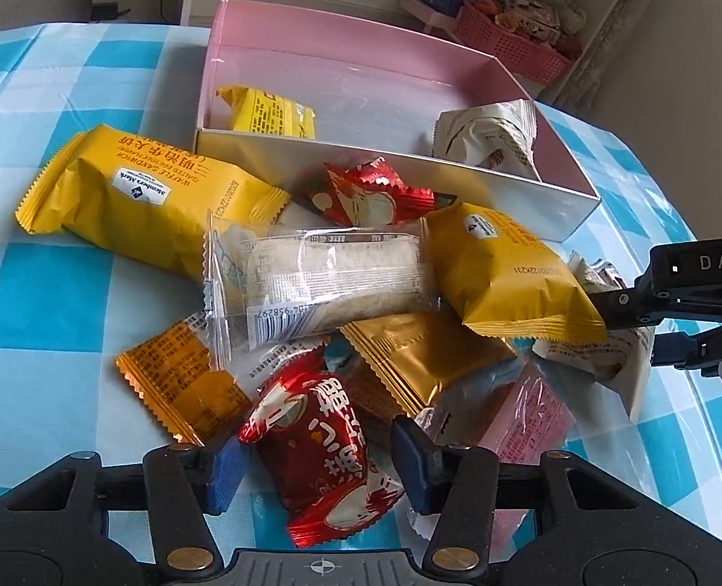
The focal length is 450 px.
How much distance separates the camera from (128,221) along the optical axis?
164 mm

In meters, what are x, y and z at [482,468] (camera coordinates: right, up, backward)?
(0.026, -0.036, -0.087)

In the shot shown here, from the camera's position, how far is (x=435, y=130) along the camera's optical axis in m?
0.306

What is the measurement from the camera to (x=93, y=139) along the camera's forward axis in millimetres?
162

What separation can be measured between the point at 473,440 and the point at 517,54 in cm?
109.4

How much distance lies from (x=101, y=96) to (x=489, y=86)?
323 mm

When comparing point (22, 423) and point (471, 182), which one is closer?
point (22, 423)

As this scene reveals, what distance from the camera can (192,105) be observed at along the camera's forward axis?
0.850ft

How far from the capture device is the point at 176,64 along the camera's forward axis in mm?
285

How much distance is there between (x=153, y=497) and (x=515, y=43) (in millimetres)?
1158

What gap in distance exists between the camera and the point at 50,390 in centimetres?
13.8

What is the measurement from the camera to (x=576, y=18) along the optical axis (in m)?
0.920

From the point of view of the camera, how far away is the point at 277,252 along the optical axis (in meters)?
0.154

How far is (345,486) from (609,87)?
1.300m

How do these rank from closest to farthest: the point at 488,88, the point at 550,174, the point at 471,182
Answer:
1. the point at 471,182
2. the point at 550,174
3. the point at 488,88

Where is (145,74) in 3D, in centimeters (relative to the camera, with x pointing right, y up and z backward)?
(-14.7, 15.6, -26.6)

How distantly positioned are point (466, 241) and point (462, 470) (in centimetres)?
12.8

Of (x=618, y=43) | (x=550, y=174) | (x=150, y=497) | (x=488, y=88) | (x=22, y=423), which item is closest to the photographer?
(x=150, y=497)

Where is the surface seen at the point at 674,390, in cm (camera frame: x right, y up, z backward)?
(22.4, -6.4, -26.0)

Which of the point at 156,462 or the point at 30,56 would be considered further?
the point at 30,56

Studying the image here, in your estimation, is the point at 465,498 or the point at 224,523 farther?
the point at 224,523

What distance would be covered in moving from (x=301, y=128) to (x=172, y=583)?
0.236 m

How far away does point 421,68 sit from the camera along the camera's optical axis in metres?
0.374
